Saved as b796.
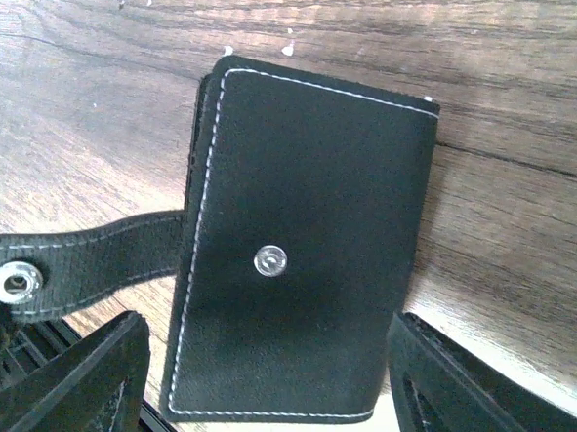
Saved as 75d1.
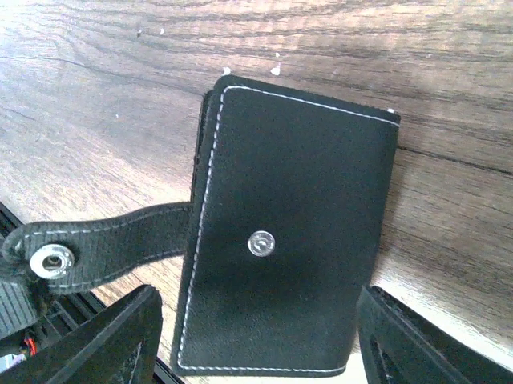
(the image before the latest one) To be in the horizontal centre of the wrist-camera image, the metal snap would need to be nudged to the right.
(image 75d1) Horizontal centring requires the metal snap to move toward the right.
